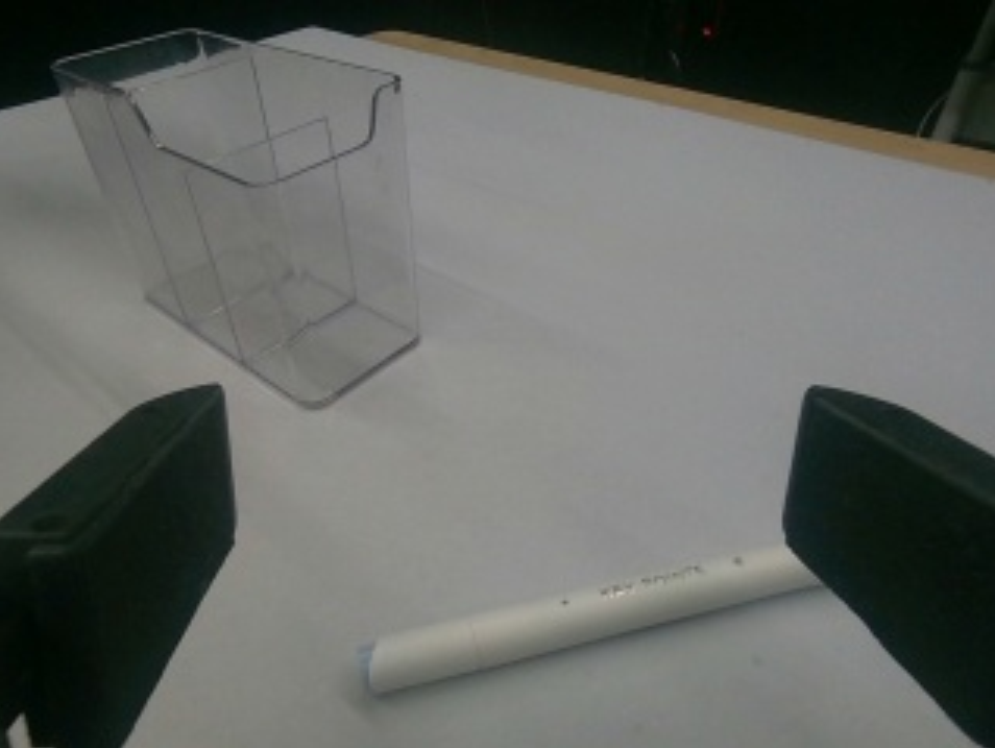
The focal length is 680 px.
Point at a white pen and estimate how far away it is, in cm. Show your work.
Position in the image: (477, 643)
Opposite edges: (582, 592), (594, 641)
Span in the image = sqrt((594 - 582)^2 + (641 - 592)^2) = 50 px
True span: about 1.2 cm
Depth = focal length * true span / span in the image = 680 * 1.2 / 50 = 16.3 cm
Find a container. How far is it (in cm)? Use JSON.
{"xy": [280, 154], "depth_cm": 23.9}
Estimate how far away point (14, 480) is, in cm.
22.3
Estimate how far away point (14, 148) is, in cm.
46.5
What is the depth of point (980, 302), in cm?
27.8
